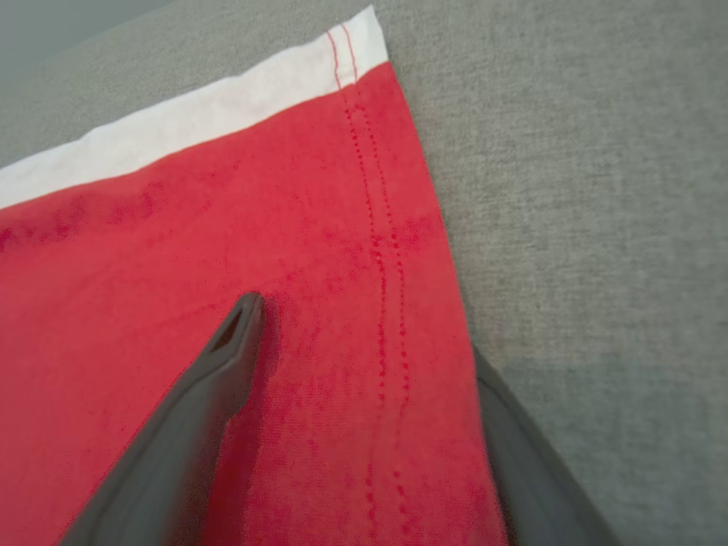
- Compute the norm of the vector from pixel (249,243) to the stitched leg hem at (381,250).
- 4.1 cm
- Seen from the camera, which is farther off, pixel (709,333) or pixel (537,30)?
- pixel (537,30)
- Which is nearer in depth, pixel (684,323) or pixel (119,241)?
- pixel (684,323)
